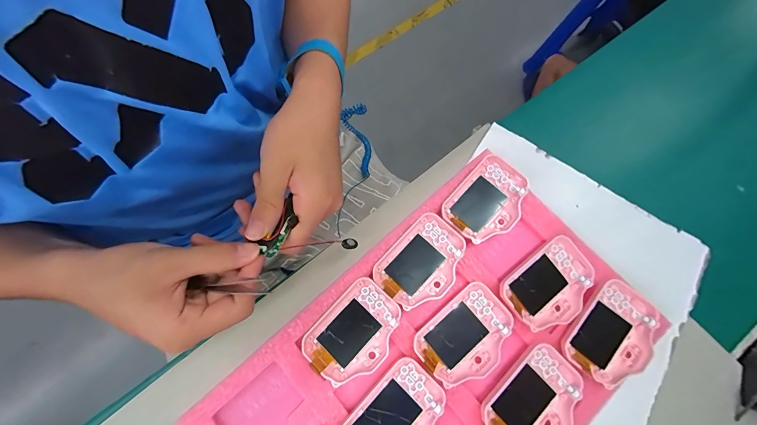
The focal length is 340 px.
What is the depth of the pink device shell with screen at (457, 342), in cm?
29.1
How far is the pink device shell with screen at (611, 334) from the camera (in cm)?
29.2
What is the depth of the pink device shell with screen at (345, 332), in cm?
29.0
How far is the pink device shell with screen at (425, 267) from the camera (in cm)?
30.8
